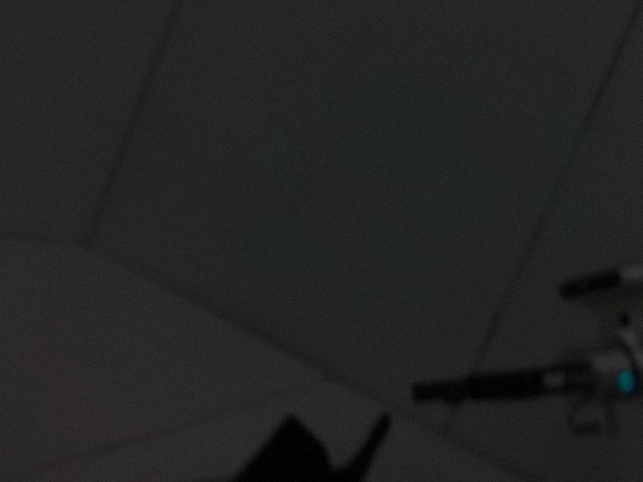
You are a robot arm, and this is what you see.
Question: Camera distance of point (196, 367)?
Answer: Close to 0.823 meters.

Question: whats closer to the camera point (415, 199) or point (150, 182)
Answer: It looks like point (415, 199) is nearer.

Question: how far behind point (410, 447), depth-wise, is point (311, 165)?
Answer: Just about 0.210 meters.

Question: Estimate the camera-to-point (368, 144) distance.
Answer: Somewhere near 1.002 meters.

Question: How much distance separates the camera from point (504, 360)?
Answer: 0.903 meters from the camera.

